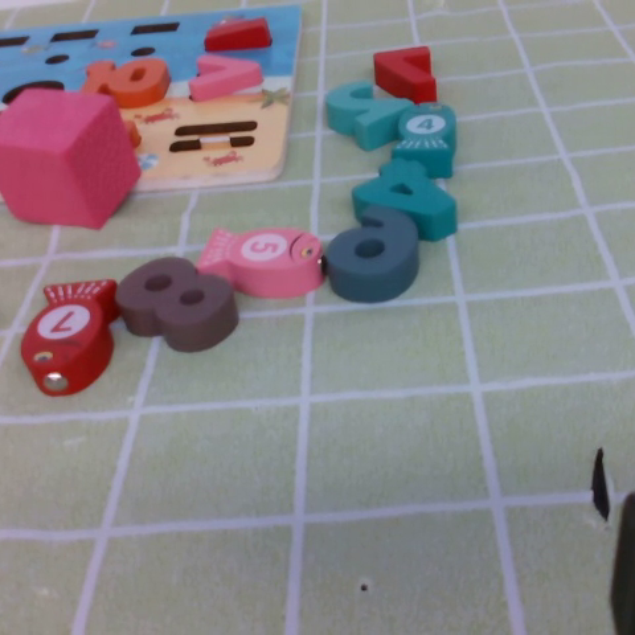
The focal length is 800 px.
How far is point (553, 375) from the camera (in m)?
0.28
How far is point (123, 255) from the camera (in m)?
0.34
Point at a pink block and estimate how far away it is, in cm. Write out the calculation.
Location: (58, 155)
Edges: (51, 223), (63, 91)
Span in pixels = sqrt((63 - 51)**2 + (223 - 91)**2) = 133 px
Actual span ~ 5.7 cm
Depth = focal length * actual span / span in pixels = 800 * 5.7 / 133 = 34.3 cm
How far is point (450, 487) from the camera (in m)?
0.24
